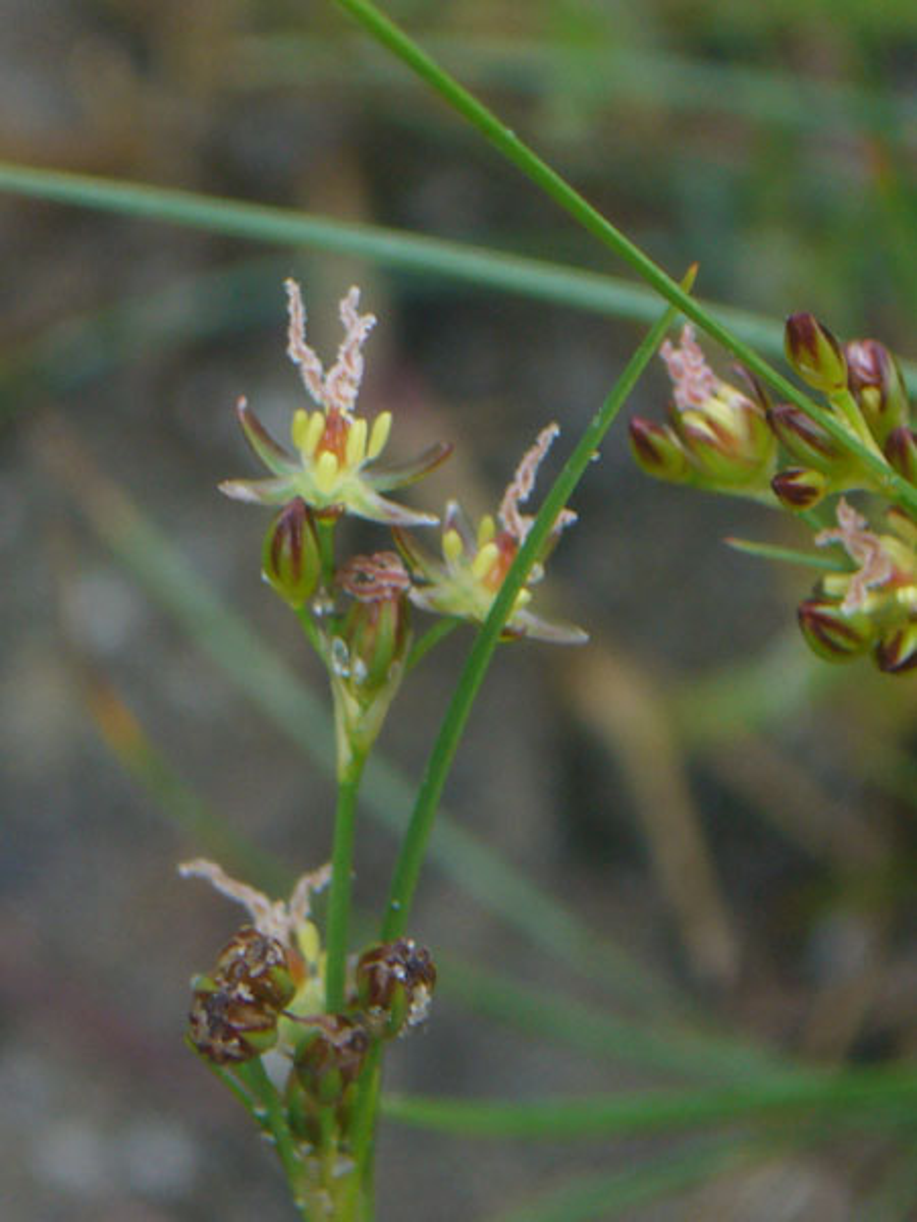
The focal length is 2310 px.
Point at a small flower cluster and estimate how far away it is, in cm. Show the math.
Pixel: (384, 575)
Edge pixels: (290, 282), (404, 669)
Apparent span = sqrt((404 - 290)^2 + (669 - 282)^2) = 403 px
Physical span: about 1.2 cm
Distance = focal length * physical span / apparent span = 2310 * 1.2 / 403 = 6.9 cm
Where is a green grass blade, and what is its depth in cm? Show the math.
Pixel: (492, 638)
Edge pixels: (382, 931), (663, 314)
Apparent span = sqrt((663 - 382)^2 + (931 - 314)^2) = 678 px
Physical span: about 1.9 cm
Distance = focal length * physical span / apparent span = 2310 * 1.9 / 678 = 6.5 cm
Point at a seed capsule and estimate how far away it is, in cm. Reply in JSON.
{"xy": [396, 984], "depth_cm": 6.6}
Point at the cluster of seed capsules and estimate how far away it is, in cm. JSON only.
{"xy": [308, 1039], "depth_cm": 6.8}
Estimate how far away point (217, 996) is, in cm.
6.6
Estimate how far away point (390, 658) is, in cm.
6.8
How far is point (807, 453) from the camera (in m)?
0.07
